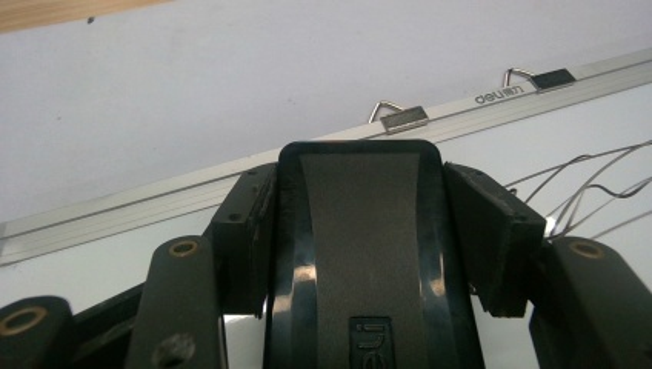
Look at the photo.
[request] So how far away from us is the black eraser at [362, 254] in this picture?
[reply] roughly 7.5 cm
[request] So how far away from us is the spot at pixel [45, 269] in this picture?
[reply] roughly 11.9 cm
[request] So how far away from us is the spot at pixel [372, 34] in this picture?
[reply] roughly 18.7 cm
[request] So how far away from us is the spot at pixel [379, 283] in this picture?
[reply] roughly 7.2 cm
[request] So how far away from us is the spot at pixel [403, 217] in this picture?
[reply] roughly 8.0 cm
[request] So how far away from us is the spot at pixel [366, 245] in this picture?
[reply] roughly 7.6 cm
